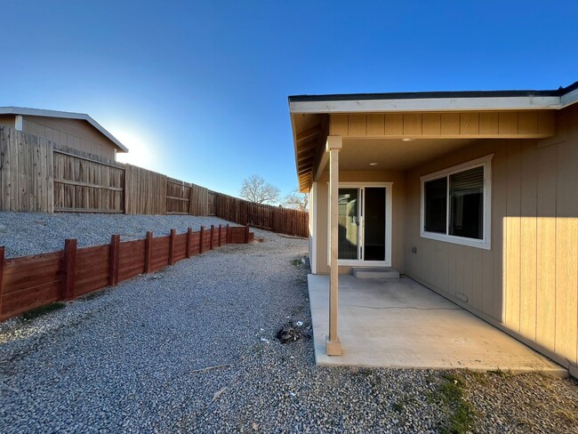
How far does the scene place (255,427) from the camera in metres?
1.59

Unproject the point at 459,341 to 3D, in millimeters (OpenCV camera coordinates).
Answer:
(1866, 1369, 2623)

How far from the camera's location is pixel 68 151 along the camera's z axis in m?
6.41

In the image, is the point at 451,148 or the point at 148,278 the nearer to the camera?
the point at 451,148

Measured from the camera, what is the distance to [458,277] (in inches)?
147

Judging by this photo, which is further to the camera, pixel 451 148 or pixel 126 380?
pixel 451 148

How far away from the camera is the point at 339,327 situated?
2945mm

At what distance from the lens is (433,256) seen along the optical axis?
14.4ft

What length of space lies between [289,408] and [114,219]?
8.05m

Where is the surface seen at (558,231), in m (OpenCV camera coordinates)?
(2.65, 0.14, 2.35)

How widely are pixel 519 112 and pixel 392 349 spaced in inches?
107

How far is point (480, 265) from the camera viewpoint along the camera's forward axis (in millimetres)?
3305

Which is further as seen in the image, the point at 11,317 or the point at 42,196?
the point at 42,196

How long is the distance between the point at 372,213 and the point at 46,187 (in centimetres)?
787

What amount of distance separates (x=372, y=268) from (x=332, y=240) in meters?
3.43

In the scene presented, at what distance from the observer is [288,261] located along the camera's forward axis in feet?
26.2

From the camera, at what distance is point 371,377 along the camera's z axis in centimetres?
208

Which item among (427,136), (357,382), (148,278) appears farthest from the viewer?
(148,278)

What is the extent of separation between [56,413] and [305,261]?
6577mm

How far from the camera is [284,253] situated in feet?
33.1

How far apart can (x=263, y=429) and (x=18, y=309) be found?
138 inches

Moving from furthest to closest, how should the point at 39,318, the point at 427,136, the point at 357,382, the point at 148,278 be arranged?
1. the point at 148,278
2. the point at 39,318
3. the point at 427,136
4. the point at 357,382

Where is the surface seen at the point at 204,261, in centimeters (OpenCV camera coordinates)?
(-264, 139, 743)
